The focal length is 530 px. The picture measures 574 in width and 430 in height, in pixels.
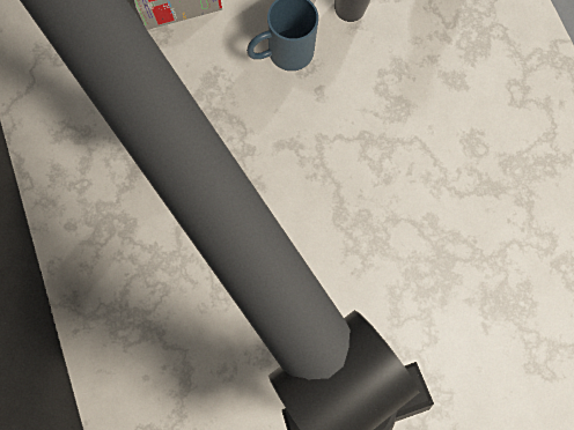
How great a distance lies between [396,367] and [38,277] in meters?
0.59

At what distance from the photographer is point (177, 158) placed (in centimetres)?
28.4

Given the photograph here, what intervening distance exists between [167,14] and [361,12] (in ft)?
0.96

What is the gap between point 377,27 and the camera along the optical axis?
32.33 inches

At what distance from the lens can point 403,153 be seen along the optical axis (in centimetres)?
78.4

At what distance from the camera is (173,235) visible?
2.482ft

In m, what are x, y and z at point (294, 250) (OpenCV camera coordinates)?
(0.004, 0.021, 0.311)

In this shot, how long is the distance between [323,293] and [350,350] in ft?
0.12

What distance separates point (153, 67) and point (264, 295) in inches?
5.45

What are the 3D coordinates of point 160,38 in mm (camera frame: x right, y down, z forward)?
(-196, -272, 812)

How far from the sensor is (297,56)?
75.9 cm

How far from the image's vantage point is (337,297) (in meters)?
0.74

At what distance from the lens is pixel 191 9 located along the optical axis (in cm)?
79.7

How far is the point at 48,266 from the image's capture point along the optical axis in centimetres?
74.6

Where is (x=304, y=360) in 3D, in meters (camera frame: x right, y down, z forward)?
(0.010, 0.083, 0.304)

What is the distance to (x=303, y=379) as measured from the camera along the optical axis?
1.011 feet
